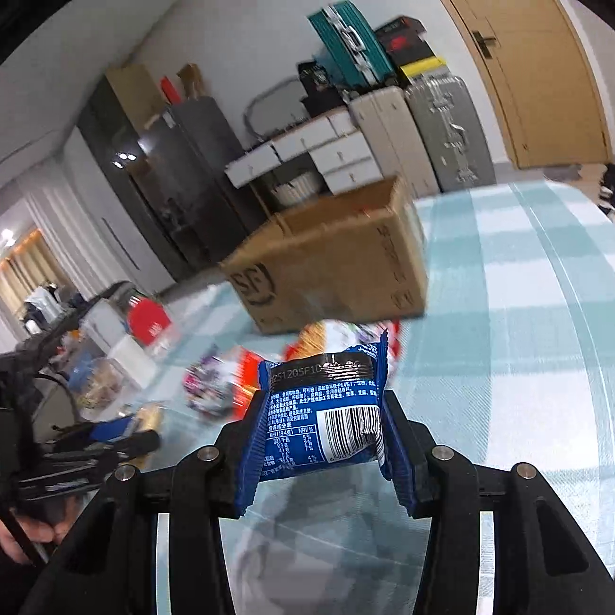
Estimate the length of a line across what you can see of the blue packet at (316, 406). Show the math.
Actual size ≈ 4.3 cm
Edge pixels: (267, 406), (381, 406)
Apparent size = 381 - 267 = 114 px
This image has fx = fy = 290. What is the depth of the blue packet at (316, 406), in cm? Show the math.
Distance from the camera = focal length · actual size / apparent size = 290 · 4.3 / 114 = 10.9 cm
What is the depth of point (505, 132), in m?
1.416
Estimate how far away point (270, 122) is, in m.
1.815
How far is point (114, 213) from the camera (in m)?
2.334
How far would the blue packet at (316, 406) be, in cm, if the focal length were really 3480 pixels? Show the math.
Distance from the camera = focal length · actual size / apparent size = 3480 · 4.3 / 114 = 131.3 cm
